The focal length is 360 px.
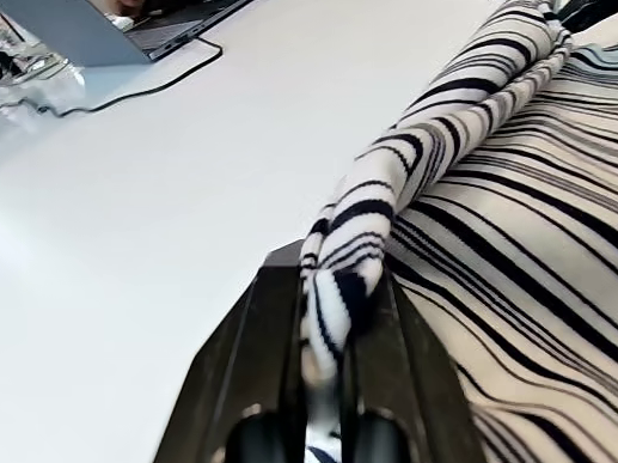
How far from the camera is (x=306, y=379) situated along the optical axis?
0.062 m

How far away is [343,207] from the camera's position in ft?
0.247

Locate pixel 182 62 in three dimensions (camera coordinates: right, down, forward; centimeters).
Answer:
(-18.1, -24.2, 53.9)

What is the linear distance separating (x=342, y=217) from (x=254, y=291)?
23 millimetres

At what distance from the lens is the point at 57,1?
54.8cm

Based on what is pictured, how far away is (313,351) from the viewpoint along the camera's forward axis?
63 mm

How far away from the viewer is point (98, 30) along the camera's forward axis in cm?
56.8

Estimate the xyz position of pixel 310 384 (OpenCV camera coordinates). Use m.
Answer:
(0.000, 0.026, 0.063)

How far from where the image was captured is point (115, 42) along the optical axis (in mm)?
578

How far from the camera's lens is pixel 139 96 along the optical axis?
49.6 centimetres

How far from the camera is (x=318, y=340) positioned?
6.3 cm

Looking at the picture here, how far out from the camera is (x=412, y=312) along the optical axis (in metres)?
0.064

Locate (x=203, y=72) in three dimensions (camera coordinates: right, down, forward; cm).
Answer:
(-13.2, -20.1, 47.1)
